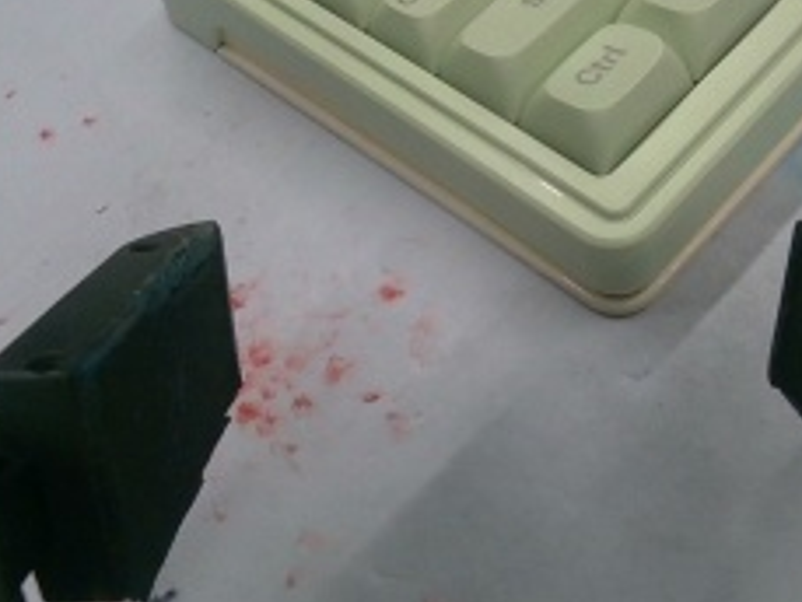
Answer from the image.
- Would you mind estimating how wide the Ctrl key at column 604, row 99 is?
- Somewhere near 22 mm.
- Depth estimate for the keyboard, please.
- Somewhere near 119 mm.
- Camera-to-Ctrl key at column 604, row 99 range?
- It's roughly 113 mm from the lens.
